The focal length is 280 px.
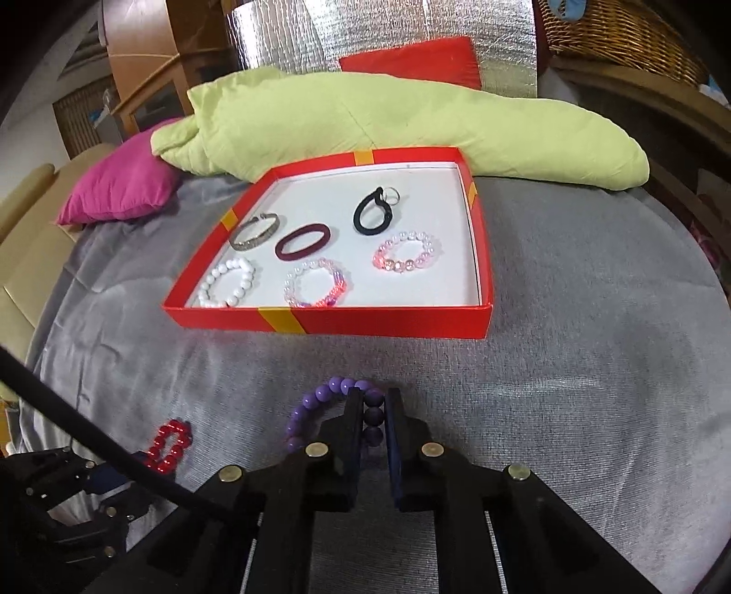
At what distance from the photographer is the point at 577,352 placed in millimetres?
143

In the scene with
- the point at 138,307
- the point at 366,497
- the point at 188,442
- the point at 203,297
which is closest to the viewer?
the point at 366,497

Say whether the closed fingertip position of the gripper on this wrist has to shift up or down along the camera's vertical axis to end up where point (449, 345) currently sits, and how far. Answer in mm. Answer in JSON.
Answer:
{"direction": "up", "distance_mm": 22}

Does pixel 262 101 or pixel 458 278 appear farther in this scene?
pixel 262 101

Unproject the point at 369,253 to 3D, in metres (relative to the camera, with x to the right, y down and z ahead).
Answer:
(-0.001, -0.055, 0.222)

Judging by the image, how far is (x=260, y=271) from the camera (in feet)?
0.78

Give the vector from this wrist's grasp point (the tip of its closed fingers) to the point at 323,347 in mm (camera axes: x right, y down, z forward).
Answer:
(-31, -20, 49)

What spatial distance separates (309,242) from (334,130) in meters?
0.20

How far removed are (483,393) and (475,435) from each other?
2.4 centimetres

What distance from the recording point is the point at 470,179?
0.23 meters

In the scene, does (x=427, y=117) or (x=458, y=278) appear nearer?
(x=458, y=278)

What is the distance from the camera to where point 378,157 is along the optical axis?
0.32m

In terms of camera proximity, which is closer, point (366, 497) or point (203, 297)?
point (366, 497)

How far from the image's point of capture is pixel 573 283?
0.18 meters

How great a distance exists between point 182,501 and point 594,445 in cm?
18.0

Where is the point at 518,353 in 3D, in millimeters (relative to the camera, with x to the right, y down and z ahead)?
(89, 19, 152)

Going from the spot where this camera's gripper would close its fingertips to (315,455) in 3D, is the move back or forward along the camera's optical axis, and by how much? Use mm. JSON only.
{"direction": "back", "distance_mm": 52}

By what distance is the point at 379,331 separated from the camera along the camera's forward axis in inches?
6.71

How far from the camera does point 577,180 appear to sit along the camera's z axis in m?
0.26

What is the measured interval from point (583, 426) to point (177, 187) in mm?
729

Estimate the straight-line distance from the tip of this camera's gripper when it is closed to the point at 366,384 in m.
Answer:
0.008

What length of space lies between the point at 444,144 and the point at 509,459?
344 millimetres

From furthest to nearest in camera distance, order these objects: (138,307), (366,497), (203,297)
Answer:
(138,307)
(203,297)
(366,497)

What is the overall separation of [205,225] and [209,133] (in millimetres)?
165

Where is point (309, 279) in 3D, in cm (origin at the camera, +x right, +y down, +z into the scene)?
(-4.8, -3.3, 21.6)

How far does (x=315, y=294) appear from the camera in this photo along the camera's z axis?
0.674 ft

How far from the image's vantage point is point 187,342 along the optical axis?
0.21 m
